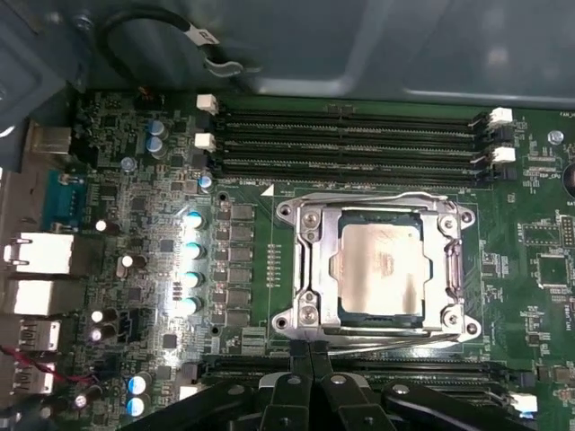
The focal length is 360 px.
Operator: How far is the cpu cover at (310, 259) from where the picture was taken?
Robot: 174mm
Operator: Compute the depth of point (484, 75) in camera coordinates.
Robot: 171mm
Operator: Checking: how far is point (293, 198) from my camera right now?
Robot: 183mm
